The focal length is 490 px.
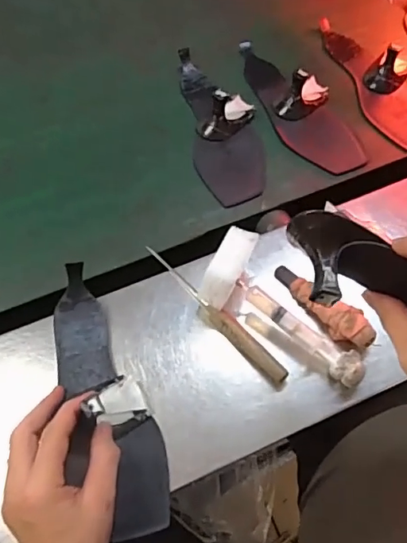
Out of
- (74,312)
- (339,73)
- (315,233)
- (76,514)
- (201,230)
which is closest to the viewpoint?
(315,233)

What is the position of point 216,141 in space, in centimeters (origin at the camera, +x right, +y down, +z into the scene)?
(1.8, -16.1, 61.6)

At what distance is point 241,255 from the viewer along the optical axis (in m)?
0.441

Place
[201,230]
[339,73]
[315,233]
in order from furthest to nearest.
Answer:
1. [339,73]
2. [201,230]
3. [315,233]

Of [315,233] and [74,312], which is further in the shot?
[74,312]

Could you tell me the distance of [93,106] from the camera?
66.0cm

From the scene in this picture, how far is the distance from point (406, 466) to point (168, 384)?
227 mm

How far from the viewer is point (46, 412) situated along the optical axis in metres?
0.406

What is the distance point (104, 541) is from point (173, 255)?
27.1 centimetres

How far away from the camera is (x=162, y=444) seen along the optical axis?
433 millimetres

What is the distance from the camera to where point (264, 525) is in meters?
0.725

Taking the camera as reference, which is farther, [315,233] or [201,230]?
[201,230]

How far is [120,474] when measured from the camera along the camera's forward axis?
0.413 metres

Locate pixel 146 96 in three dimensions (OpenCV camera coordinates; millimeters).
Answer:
(-74, -231, 662)

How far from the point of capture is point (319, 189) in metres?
0.571

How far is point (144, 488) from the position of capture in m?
0.412

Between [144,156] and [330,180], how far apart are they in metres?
0.231

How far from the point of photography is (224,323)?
18.12 inches

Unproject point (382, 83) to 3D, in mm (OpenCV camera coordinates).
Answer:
(238, -249, 636)

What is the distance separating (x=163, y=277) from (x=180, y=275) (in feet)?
0.056

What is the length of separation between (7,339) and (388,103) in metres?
0.535

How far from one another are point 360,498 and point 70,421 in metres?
0.262
